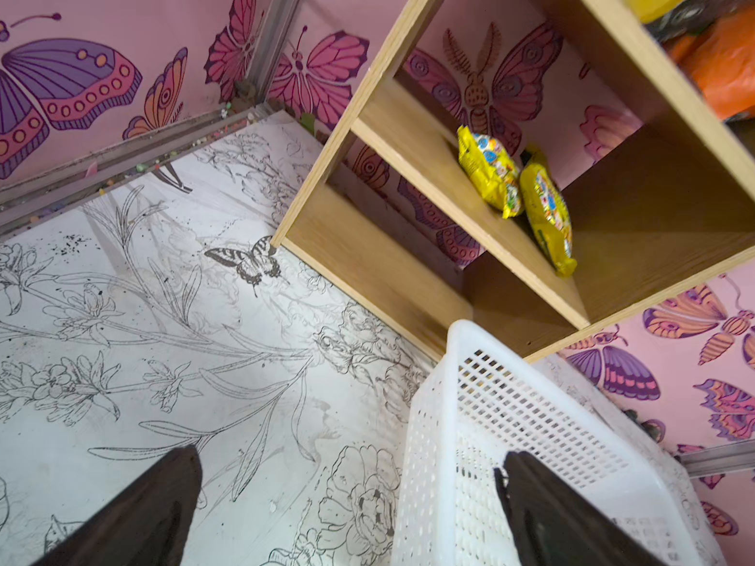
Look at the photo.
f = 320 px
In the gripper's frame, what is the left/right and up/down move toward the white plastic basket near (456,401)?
Right by 8.8 cm, down by 12.1 cm
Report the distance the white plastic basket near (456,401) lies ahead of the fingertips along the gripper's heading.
14.2 cm
